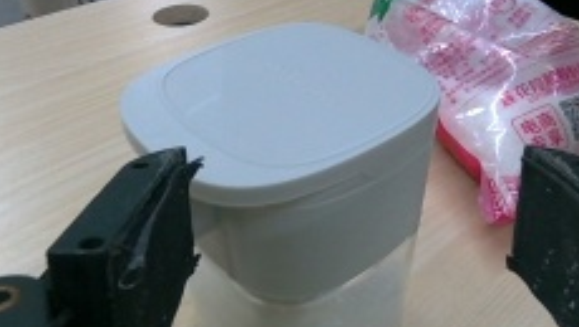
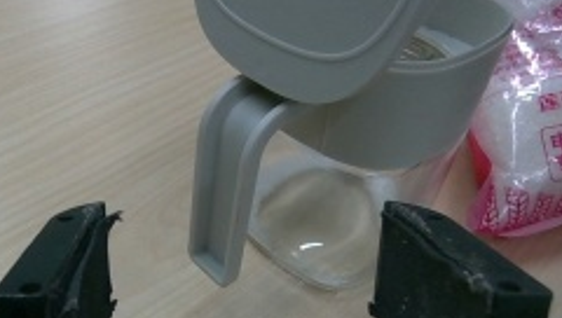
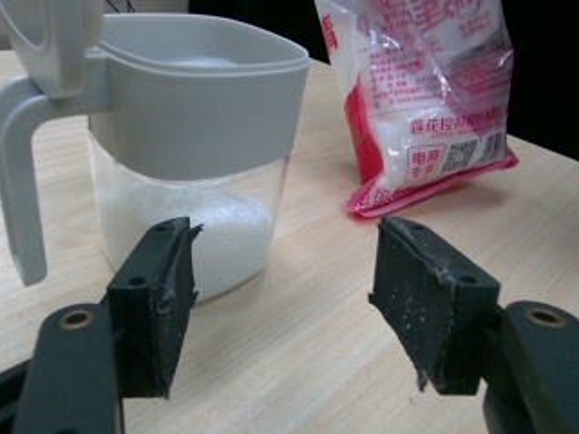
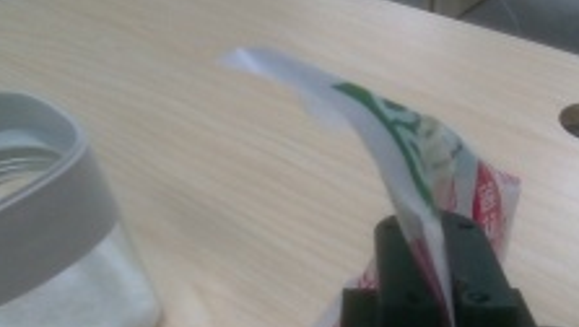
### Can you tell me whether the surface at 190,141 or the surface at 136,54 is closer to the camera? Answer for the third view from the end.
surface at 190,141

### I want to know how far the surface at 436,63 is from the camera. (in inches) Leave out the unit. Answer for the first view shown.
12.2

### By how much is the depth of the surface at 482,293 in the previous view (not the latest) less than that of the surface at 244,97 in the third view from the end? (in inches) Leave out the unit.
3.3

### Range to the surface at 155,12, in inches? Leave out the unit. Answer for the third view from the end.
16.2

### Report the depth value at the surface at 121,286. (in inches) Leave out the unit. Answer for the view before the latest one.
2.7

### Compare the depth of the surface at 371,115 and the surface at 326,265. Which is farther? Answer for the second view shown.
surface at 326,265

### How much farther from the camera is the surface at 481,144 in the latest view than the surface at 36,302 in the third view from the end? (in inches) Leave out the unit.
11.6

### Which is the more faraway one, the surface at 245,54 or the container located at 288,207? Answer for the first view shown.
surface at 245,54

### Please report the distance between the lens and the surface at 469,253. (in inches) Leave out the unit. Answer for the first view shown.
10.2

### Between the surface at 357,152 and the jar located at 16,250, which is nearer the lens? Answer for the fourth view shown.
jar located at 16,250

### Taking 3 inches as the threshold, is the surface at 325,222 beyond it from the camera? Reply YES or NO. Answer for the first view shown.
YES

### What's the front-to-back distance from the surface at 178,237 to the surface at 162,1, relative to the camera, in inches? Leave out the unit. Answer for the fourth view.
10.5

